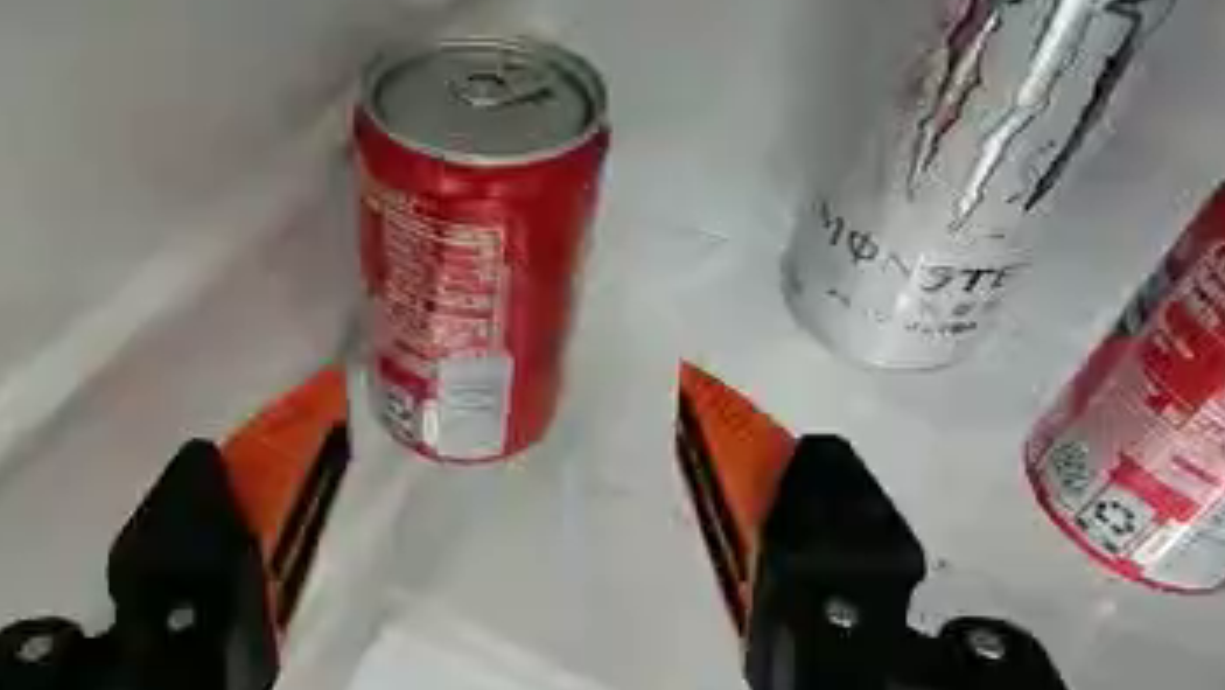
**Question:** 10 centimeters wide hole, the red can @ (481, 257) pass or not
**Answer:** Yep

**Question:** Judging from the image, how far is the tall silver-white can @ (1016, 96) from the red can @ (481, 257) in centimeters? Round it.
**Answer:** 13 centimeters

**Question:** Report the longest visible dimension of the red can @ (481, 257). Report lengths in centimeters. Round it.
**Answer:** 11 centimeters

